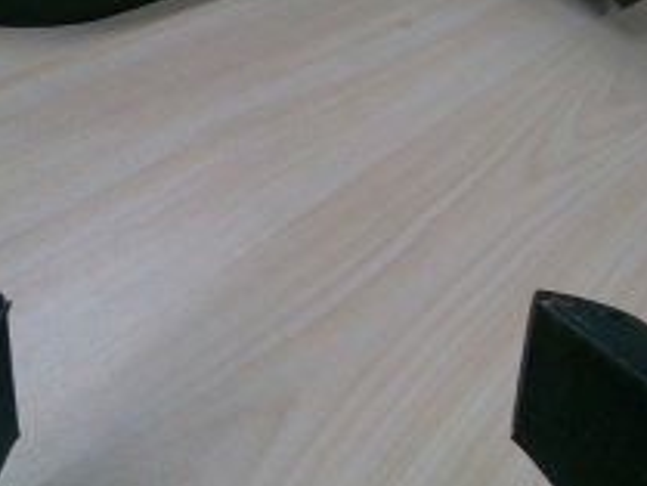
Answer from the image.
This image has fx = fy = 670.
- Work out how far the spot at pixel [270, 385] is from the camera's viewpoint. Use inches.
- 6.5 inches.
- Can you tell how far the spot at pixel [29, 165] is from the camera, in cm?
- 17.2 centimeters.
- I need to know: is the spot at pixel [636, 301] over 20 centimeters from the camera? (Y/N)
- Y.
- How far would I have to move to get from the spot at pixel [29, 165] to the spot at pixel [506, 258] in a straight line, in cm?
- 14.9 centimeters.
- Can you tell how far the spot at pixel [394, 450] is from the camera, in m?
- 0.170 meters.
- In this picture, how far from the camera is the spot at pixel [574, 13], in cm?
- 35.0 centimeters.
